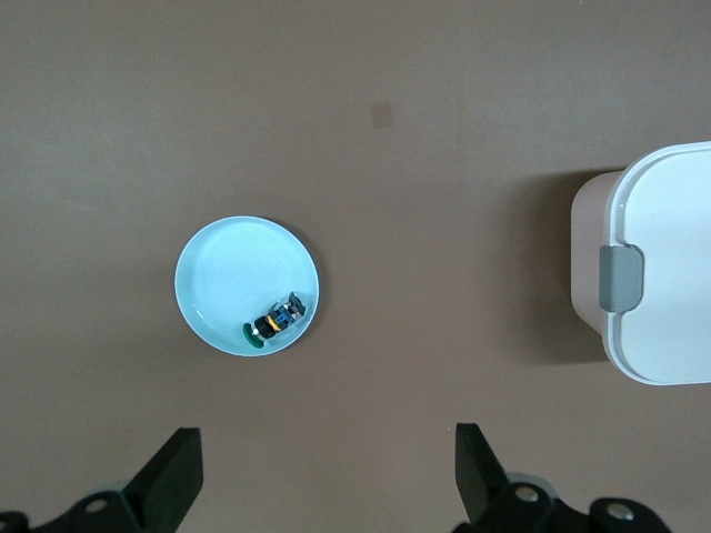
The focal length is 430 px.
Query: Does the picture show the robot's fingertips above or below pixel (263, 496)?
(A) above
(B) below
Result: (A) above
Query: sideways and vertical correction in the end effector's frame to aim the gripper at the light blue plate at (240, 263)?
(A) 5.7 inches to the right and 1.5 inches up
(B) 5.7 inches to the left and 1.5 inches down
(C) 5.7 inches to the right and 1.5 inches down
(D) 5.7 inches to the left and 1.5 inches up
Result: (D) 5.7 inches to the left and 1.5 inches up
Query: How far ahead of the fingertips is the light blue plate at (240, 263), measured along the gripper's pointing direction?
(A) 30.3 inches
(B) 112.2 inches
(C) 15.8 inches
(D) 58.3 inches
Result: (C) 15.8 inches
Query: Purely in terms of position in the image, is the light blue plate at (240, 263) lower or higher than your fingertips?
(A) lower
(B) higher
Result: (B) higher
